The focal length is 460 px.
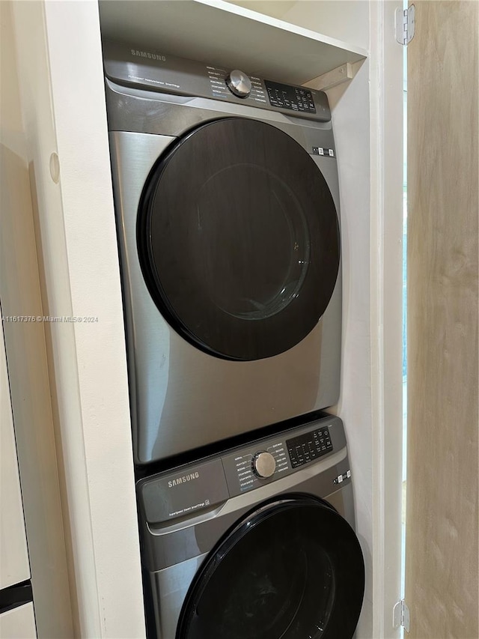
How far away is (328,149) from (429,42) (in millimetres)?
325

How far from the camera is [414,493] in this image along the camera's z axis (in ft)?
4.12

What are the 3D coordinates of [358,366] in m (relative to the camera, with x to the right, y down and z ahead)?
(0.33, 0.13, 1.26)

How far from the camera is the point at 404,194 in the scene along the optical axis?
1212mm

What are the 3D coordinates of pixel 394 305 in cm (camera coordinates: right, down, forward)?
(42, -4, 123)

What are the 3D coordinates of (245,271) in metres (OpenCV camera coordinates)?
(0.01, -0.11, 1.04)

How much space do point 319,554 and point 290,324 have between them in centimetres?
60

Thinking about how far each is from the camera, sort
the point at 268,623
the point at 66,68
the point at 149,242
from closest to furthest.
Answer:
the point at 66,68
the point at 149,242
the point at 268,623

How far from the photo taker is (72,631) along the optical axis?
126cm

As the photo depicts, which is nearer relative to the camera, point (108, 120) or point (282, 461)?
point (108, 120)

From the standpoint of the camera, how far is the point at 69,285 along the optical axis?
780mm

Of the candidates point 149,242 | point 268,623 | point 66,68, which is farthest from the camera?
point 268,623

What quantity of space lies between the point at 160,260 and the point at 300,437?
61 centimetres

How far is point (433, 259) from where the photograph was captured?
1137mm

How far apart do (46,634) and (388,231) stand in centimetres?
140

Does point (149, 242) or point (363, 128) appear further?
point (363, 128)

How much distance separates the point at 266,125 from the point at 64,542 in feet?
3.92

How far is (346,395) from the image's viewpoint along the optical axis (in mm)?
1306

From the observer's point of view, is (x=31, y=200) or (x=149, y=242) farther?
(x=31, y=200)

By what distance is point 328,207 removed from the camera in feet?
3.86

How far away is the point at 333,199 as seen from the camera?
1.22 m

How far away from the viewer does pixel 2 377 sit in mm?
1006

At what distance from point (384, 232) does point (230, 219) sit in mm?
437
